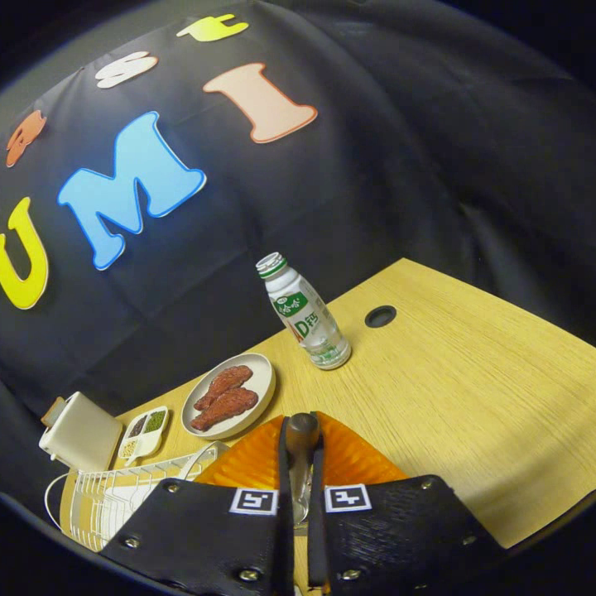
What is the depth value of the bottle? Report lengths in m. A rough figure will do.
0.33 meters.
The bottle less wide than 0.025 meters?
No.
